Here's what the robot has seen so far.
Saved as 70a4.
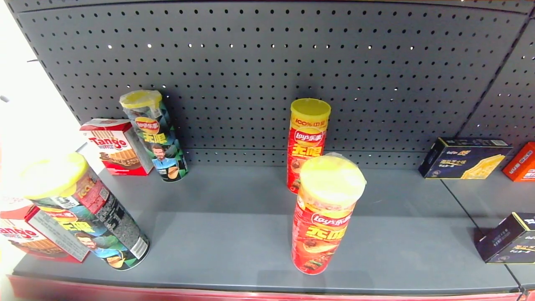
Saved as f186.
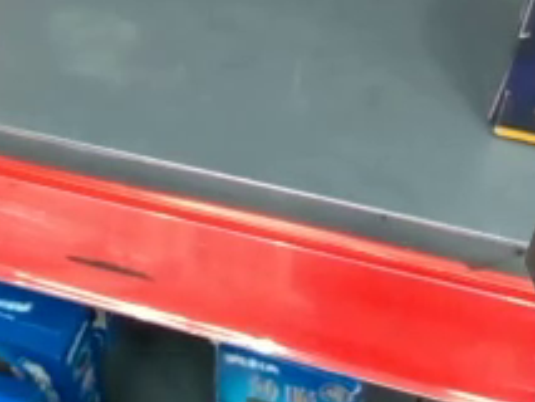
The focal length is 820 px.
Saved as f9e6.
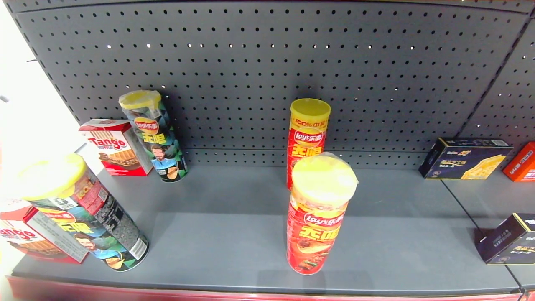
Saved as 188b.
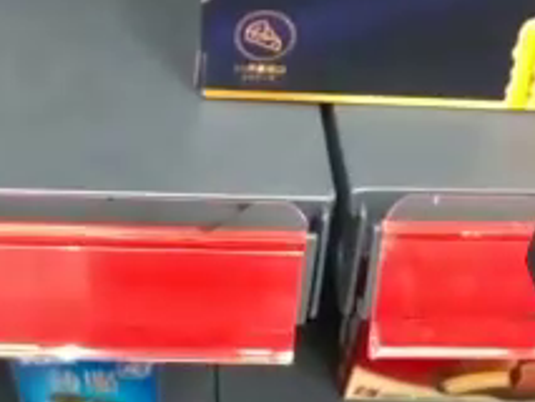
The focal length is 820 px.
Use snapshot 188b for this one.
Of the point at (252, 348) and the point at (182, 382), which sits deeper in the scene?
the point at (182, 382)
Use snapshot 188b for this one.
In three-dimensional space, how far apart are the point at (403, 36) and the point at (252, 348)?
roughly 9.6 centimetres
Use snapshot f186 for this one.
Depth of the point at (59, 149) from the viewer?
roughly 24.4 centimetres
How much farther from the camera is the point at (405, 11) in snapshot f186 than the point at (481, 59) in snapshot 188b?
5.6 centimetres
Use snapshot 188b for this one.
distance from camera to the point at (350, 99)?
roughly 25.1 centimetres
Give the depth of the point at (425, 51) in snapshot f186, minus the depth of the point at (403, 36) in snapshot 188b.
4.7 centimetres
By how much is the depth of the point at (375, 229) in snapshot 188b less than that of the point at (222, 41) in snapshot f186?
5.6 centimetres
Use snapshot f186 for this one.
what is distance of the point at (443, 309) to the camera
roughly 22.4 centimetres
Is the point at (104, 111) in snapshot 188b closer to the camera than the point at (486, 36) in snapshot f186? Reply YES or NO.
YES
